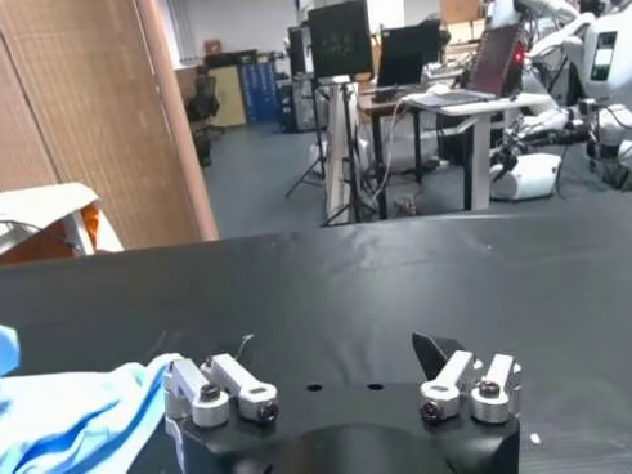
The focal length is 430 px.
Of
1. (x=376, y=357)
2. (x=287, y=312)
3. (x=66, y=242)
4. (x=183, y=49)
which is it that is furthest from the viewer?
(x=183, y=49)

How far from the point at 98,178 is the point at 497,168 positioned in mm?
1753

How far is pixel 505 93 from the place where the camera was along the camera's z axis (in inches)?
60.19

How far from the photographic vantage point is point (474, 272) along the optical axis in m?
0.465

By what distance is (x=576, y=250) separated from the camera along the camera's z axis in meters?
0.475

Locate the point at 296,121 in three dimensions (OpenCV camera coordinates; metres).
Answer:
(-0.285, -1.698, 6.294)

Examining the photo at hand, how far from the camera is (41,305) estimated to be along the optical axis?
53.1 centimetres

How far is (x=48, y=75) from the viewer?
1.659m

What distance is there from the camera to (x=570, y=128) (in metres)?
1.299

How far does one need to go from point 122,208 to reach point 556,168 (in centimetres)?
252.9

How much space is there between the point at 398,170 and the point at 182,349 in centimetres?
343.4

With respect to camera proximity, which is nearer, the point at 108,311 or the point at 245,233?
the point at 108,311

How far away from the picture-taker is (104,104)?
1784 millimetres

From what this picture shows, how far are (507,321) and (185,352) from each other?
0.988 feet

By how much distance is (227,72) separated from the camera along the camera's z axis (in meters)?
6.315

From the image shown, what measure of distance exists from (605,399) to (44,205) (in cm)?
121.4

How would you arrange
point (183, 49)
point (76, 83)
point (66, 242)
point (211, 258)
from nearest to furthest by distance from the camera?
point (211, 258), point (66, 242), point (76, 83), point (183, 49)

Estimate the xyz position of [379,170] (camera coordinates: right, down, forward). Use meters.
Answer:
(0.341, -0.357, 2.300)

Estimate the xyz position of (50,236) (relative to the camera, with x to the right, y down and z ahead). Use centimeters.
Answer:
(-76.5, -0.2, 121.4)

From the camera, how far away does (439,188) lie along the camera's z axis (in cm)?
324.3

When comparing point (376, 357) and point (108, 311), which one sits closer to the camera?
point (376, 357)

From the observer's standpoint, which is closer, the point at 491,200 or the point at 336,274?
the point at 336,274

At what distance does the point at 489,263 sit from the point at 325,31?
75.83 inches
